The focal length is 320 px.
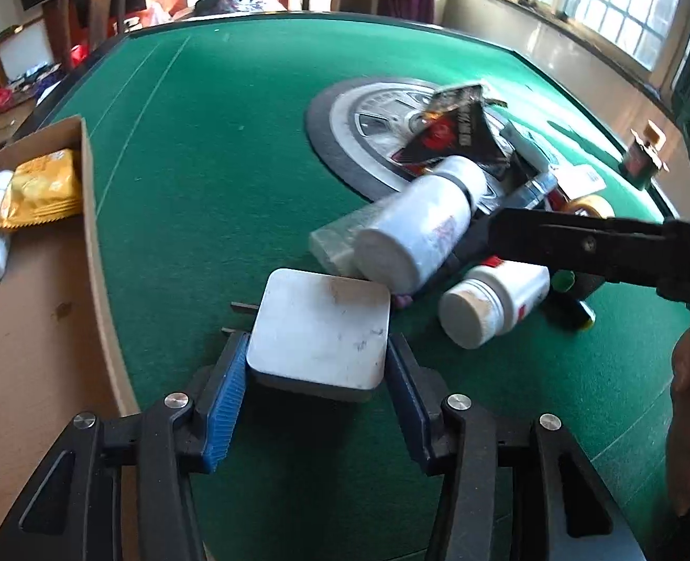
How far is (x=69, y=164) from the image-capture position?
13.8 centimetres

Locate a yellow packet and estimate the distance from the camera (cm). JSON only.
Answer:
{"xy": [42, 189], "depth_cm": 12.2}

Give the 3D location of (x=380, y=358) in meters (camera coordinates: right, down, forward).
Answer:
(0.013, 0.027, 0.110)

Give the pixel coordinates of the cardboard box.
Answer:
(6, 341)

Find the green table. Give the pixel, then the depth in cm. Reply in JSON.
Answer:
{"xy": [226, 142], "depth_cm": 20.9}

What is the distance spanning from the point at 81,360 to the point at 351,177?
0.19 metres

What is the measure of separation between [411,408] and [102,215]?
203 millimetres

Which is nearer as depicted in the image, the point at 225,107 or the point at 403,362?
the point at 403,362

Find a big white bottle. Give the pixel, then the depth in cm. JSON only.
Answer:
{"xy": [419, 231], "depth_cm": 12.6}

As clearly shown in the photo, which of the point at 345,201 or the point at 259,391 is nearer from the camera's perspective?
the point at 259,391

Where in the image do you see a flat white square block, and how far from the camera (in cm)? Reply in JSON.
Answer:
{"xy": [320, 331], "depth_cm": 11.4}

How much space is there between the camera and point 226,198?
0.18 meters

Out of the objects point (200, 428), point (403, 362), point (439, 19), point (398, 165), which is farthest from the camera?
point (439, 19)

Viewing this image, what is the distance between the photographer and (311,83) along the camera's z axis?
27.2 centimetres

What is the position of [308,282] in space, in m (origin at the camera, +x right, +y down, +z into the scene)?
(-0.014, 0.001, 0.123)

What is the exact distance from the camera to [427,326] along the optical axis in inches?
6.08

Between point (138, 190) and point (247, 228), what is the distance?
8.7 cm

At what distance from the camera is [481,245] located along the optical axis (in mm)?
156

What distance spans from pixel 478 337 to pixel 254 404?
10.0 cm

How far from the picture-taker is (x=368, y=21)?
0.45 m

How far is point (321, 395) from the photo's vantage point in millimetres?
113

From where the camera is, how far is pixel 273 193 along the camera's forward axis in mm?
187
